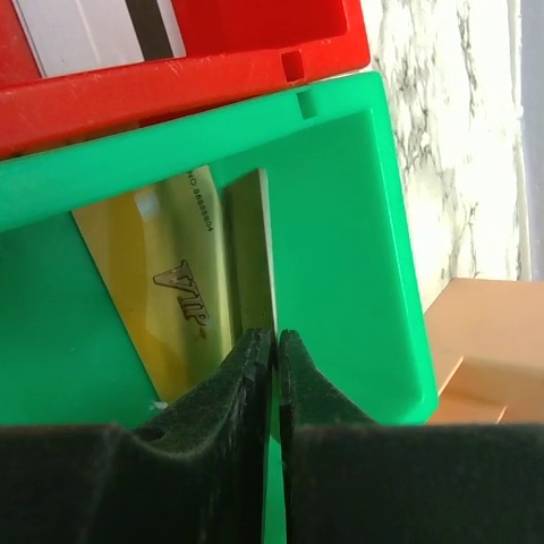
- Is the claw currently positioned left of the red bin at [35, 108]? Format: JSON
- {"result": false}
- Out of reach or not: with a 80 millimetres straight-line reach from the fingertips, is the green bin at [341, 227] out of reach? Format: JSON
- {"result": false}
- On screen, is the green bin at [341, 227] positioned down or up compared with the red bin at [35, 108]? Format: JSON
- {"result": "down"}
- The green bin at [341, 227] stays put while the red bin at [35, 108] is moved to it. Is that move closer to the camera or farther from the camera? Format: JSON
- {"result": "farther"}
